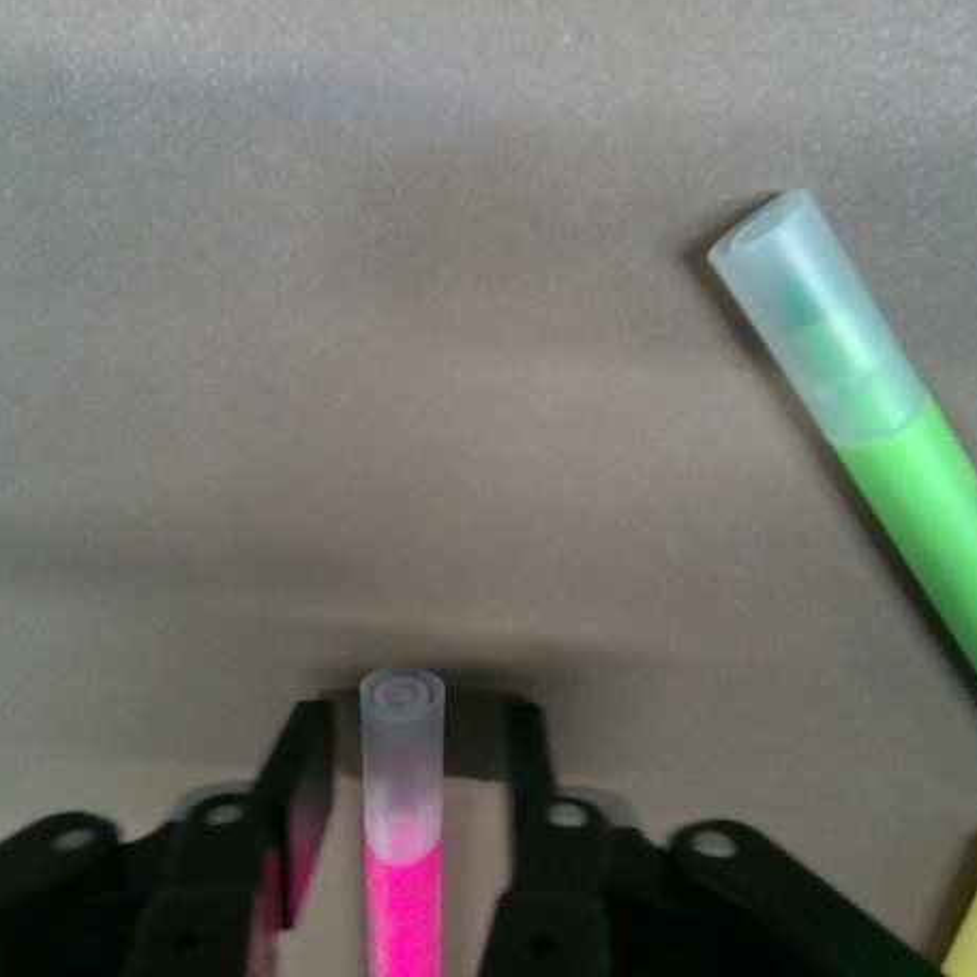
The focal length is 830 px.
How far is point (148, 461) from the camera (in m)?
0.141
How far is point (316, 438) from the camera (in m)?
0.137
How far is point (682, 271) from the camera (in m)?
0.123
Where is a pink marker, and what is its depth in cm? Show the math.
Position in the image: (399, 849)
Edge pixels: (363, 822), (442, 822)
Apparent size = 442 - 363 = 79 px
Actual size ≈ 1.5 cm
Distance from the camera = focal length × actual size / apparent size = 830 × 1.5 / 79 = 15.8 cm
